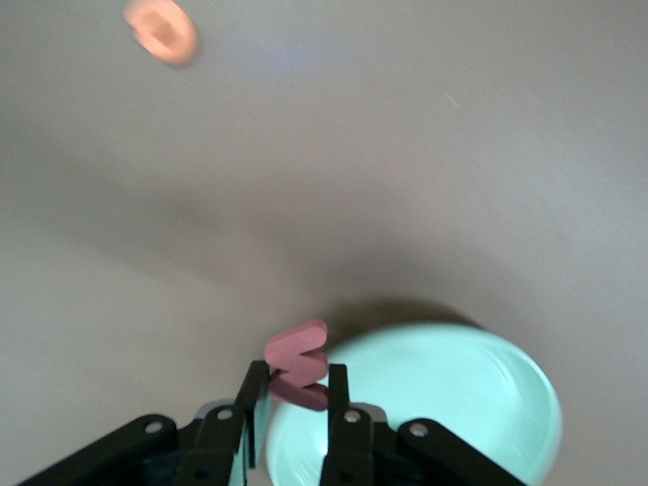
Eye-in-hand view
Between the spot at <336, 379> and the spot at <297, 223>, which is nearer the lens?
the spot at <336, 379>
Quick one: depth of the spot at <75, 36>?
0.186 metres
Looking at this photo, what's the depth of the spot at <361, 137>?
0.213 metres
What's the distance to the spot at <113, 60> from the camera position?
0.191 metres
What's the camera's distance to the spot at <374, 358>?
0.258 metres
